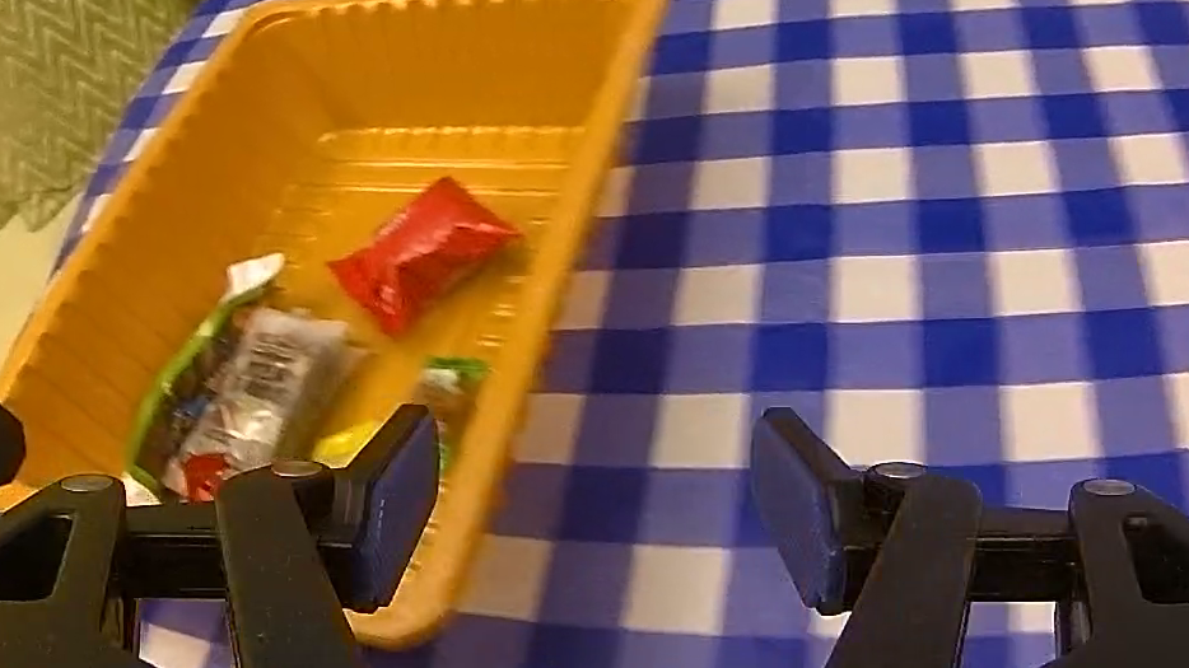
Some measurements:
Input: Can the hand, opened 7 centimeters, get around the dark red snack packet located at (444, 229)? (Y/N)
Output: Y.
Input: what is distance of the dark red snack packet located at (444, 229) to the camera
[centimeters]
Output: 35.7
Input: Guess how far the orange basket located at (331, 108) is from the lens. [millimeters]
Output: 459
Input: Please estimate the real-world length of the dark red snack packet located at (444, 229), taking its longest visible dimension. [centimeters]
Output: 6.0
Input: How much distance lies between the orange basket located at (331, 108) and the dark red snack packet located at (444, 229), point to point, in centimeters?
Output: 13.8
